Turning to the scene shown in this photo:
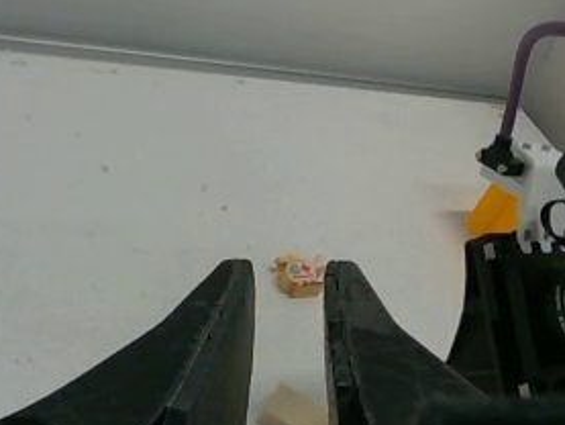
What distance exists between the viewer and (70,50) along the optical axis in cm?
78.6

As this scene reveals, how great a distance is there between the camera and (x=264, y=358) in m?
0.58

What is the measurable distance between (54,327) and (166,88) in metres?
0.32

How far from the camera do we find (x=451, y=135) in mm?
921

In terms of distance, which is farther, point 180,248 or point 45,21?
point 45,21

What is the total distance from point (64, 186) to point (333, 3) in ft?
1.39

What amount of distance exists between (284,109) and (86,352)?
38.6cm

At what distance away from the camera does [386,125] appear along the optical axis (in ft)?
2.90

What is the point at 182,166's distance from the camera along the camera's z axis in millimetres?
705

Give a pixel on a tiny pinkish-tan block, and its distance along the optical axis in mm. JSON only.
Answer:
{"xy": [302, 278], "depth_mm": 644}

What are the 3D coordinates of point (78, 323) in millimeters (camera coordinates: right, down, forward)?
(-137, 74, 545)

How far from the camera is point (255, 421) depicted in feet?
1.77

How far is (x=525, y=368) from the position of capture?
41.7 cm

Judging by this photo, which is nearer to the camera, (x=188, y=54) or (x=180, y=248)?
(x=180, y=248)

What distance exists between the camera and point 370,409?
0.08 m

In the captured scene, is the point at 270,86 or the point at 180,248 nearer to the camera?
the point at 180,248

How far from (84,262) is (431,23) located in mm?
588

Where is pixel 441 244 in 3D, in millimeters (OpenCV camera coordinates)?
(151, 30, 752)
